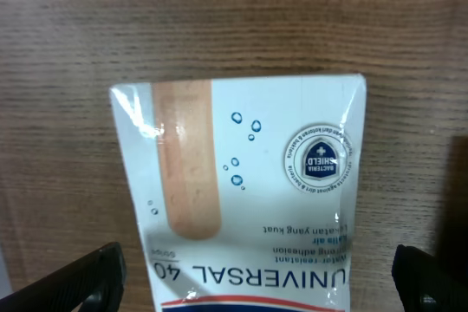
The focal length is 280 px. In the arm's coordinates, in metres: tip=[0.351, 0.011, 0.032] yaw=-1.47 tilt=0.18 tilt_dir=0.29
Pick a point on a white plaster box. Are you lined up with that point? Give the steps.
White plaster box: pixel (250, 173)
Spot straight below the gripper: (265, 252)
Gap right in the image: about -0.005 m
Gap up in the image: about 0.029 m
Image right, in the arm's axes = (cos(yaw), sin(yaw)) = (cos(-1.47), sin(-1.47)) = (0.101, -0.995)
Image up, in the arm's axes = (-sin(yaw), cos(yaw)) = (0.995, 0.101)
Move = gap right * image right + gap up * image up = -0.005 * (0.101, -0.995) + 0.029 * (0.995, 0.101) = (0.028, 0.008) m
New position = tip + move = (0.351, 0.011) + (0.028, 0.008) = (0.379, 0.019) m
Length of the move = sqrt(0.028^2 + 0.008^2) = 0.029 m
Lined up (within 0.02 m)? 0.029 >= 0.02, so no
